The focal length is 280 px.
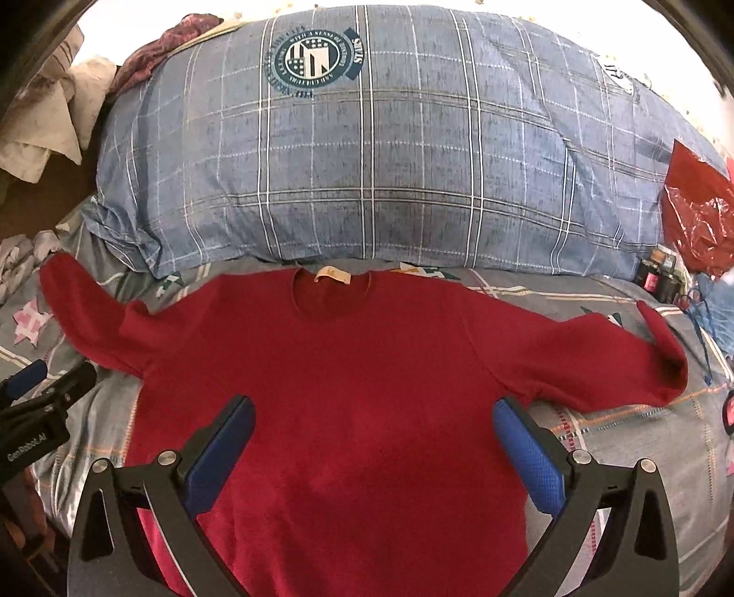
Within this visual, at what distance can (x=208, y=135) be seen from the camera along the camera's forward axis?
1.094ft

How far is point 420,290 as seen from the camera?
0.328 m

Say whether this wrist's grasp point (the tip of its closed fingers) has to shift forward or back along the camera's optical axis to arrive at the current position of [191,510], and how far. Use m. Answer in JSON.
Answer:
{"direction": "back", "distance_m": 0.079}

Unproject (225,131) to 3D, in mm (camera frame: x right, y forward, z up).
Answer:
(-231, 333, 284)

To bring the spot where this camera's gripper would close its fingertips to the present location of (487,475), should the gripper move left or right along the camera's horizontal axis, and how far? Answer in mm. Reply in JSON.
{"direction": "right", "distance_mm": 78}

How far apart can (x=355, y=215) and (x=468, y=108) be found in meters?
0.235

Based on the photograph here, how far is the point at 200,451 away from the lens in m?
0.067

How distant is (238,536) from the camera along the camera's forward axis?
0.434 feet

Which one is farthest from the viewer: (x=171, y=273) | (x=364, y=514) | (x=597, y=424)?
(x=171, y=273)

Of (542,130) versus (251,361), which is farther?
(542,130)

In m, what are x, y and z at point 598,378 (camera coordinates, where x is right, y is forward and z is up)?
(0.212, 0.197, -0.061)

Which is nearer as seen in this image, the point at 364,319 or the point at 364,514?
the point at 364,514

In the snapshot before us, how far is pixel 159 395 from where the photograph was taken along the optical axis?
0.715ft

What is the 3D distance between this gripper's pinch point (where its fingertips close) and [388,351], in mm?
134

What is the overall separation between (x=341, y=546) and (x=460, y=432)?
118 millimetres

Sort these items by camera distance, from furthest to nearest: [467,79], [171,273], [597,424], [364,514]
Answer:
1. [171,273]
2. [467,79]
3. [597,424]
4. [364,514]

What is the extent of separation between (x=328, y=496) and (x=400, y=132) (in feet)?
1.376

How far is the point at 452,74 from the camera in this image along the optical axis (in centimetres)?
28.9

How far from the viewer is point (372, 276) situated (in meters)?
0.355

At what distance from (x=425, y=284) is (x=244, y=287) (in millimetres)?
228

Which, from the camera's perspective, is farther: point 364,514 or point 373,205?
point 373,205

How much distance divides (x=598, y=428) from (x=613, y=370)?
59mm

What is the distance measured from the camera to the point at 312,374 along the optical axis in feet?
0.808

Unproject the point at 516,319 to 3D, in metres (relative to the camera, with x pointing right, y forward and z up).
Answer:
(0.156, 0.279, -0.008)

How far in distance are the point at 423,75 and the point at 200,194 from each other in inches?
15.29

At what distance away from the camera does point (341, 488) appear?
0.535 ft

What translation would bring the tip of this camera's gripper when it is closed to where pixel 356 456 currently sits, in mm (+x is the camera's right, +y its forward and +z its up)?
(-12, 54, -65)
